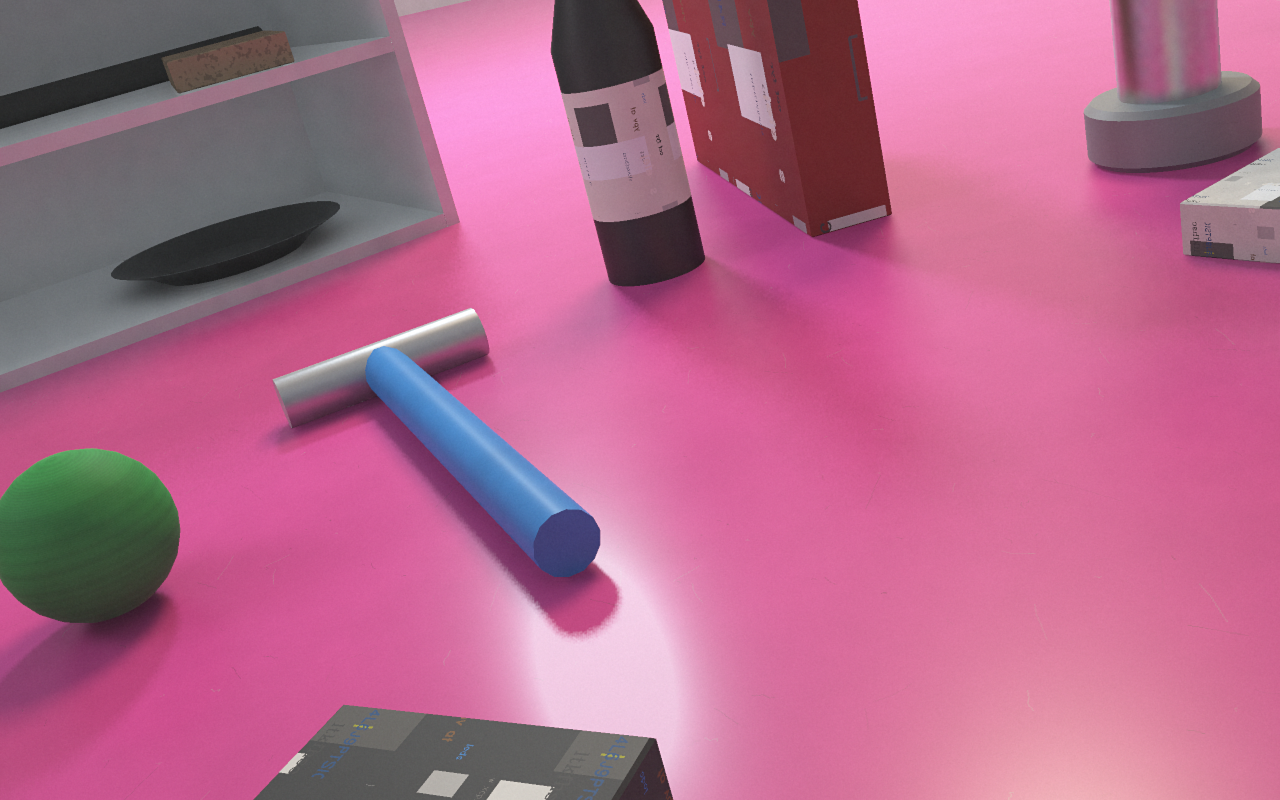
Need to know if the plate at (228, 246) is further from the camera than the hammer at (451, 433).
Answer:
Yes.
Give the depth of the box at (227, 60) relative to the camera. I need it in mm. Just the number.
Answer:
899
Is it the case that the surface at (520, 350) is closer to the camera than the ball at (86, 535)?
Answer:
No.
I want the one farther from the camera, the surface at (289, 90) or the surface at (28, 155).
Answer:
surface at (289, 90)
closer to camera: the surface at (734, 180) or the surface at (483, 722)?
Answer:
surface at (483, 722)
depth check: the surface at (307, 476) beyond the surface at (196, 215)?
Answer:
No.
